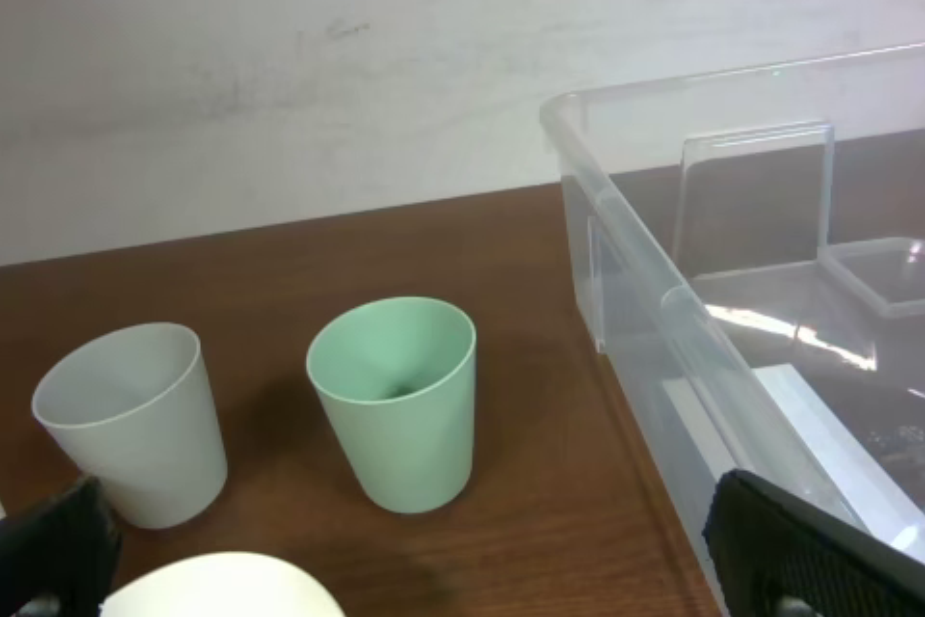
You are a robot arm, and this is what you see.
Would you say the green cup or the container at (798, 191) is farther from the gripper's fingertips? the container
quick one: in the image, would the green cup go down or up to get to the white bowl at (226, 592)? down
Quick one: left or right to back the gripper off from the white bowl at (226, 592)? right
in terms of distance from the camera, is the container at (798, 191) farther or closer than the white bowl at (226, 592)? farther
